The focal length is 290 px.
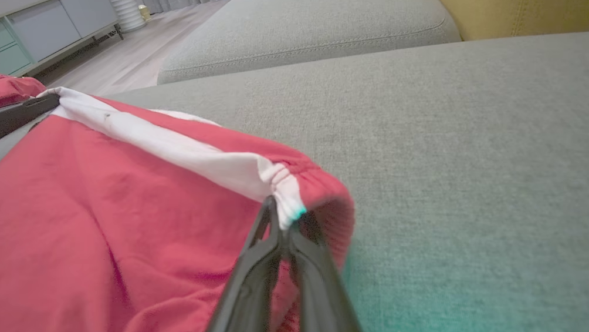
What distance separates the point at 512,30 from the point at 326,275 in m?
0.48

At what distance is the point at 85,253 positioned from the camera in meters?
0.13

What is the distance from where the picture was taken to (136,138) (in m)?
0.16

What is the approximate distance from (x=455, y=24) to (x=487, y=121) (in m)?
0.45

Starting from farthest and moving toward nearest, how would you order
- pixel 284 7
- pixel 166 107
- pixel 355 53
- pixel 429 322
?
pixel 284 7 → pixel 355 53 → pixel 166 107 → pixel 429 322

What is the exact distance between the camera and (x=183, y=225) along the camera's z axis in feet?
0.43

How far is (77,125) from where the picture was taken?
8.91 inches

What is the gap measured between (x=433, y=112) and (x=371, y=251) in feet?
0.35

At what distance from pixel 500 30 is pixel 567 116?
33.2 centimetres

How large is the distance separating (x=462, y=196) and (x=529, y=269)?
0.120 feet

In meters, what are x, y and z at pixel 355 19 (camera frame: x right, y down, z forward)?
(0.098, -0.237, 0.483)

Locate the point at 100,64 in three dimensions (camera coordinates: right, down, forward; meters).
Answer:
(-1.523, -0.797, 2.206)

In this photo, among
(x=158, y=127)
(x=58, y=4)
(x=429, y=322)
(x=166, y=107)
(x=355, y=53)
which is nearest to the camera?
(x=429, y=322)

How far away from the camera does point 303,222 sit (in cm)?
8.7

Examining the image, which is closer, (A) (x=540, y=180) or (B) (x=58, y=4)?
(A) (x=540, y=180)

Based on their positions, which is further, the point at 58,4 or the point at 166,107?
the point at 58,4

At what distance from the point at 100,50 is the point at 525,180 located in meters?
3.35

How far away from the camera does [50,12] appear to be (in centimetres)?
207.5

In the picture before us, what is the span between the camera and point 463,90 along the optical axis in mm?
194

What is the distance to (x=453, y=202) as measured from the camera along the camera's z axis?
12.6cm

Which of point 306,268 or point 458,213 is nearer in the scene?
point 306,268

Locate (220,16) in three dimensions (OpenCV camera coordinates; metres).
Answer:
(-0.169, -0.341, 0.667)

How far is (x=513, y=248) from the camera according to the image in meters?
0.11
